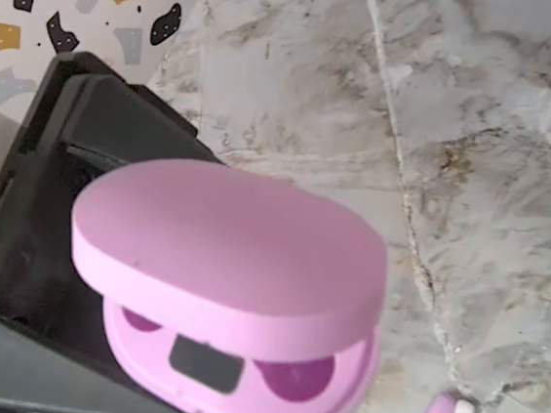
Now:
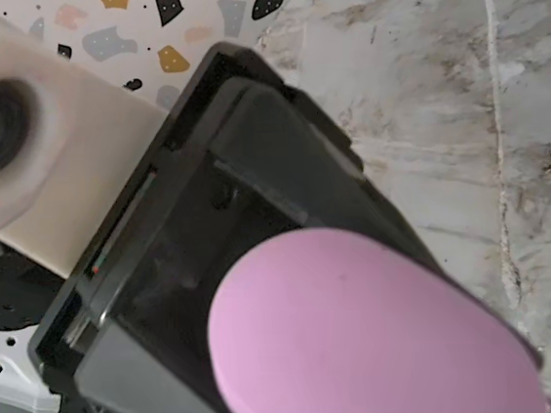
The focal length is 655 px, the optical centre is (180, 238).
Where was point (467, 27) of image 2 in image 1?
[355, 34]
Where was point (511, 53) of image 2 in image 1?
[399, 55]
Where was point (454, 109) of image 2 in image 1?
[352, 117]
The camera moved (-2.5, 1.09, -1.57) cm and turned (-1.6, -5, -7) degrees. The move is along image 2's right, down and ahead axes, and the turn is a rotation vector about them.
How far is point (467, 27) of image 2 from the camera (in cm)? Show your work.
Match in image 1: (355, 34)
Lens distortion: small, but non-square pixels can throw off triangulation
Depth: about 50.3 cm
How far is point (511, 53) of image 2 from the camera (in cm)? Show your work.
Match in image 1: (399, 55)
Lens distortion: small, but non-square pixels can throw off triangulation
Depth: about 47.1 cm
